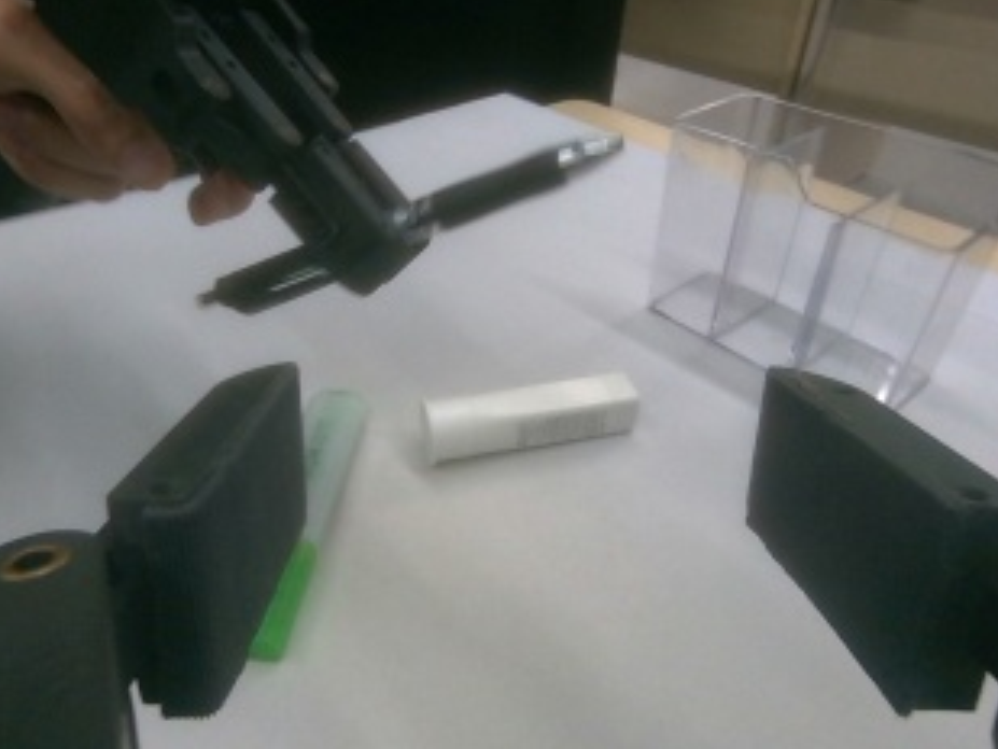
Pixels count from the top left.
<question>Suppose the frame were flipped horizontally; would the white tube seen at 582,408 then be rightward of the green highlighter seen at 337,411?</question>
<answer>No.</answer>
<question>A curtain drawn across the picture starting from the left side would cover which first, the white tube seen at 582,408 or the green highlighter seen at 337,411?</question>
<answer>The green highlighter.</answer>
